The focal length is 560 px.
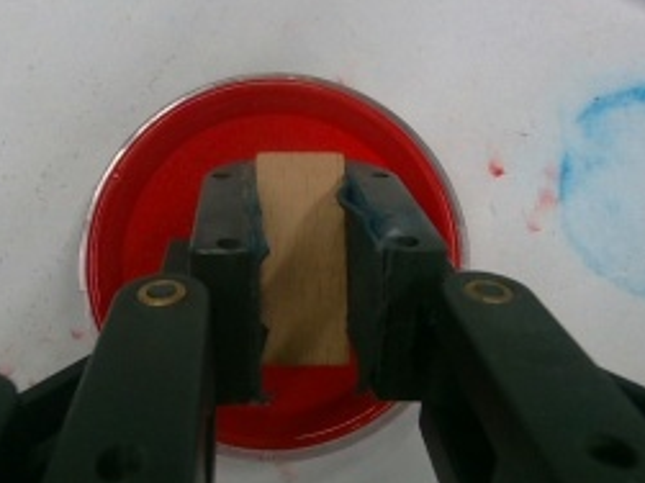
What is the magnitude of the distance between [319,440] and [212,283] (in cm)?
4.6

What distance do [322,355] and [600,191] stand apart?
3.12 inches

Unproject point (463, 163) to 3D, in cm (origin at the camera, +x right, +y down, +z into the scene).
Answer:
(3.2, -1.8, 13.3)

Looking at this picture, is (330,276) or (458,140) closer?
(330,276)

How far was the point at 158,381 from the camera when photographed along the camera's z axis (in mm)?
60

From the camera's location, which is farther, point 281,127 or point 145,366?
point 281,127

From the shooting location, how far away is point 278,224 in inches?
3.89

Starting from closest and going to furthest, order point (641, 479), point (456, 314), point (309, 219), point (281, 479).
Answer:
point (641, 479), point (456, 314), point (309, 219), point (281, 479)

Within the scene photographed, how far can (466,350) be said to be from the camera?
72 millimetres

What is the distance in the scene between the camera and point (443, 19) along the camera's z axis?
13.8 centimetres

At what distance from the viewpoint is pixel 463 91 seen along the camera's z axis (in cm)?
13.6

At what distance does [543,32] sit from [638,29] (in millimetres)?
22

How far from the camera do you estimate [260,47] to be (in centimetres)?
13.4

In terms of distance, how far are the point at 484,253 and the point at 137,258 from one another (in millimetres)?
77

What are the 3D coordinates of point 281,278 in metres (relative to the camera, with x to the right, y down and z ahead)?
(-0.007, 0.007, 0.098)

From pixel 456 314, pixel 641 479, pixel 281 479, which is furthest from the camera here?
pixel 281 479

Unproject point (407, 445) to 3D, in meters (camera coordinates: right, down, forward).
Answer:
(0.018, 0.045, 0.123)

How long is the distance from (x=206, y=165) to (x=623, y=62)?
3.97 inches

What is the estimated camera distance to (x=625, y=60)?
0.456 feet

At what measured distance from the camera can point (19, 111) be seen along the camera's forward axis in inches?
5.06

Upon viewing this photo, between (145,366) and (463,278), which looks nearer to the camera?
(145,366)

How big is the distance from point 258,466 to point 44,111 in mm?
97

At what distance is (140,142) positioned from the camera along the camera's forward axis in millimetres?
113
